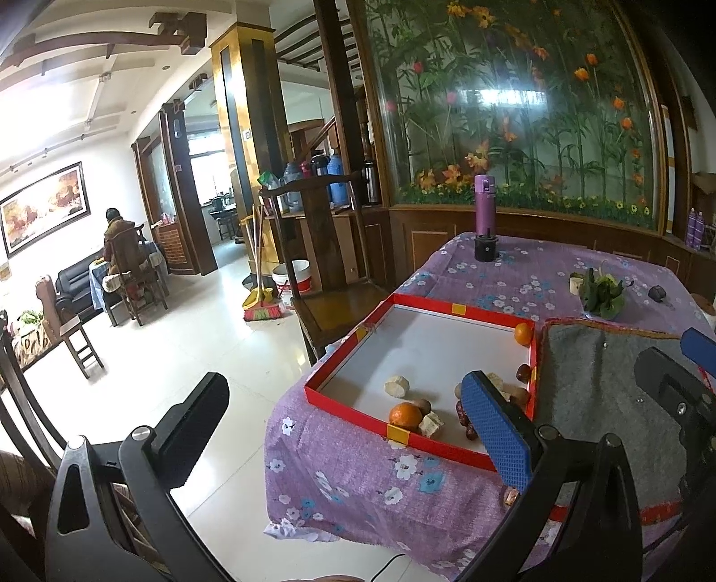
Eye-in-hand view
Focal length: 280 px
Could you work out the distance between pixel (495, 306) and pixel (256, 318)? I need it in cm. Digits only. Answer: 189.6
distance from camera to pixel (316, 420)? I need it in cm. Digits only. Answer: 30.3
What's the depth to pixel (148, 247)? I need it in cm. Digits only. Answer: 269.1
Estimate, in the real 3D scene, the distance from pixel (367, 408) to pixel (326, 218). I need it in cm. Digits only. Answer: 100.2
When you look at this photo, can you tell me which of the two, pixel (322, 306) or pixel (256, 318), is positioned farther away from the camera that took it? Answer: pixel (256, 318)
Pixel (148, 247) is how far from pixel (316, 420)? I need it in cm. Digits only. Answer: 340.7
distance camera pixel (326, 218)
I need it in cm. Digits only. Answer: 118.2
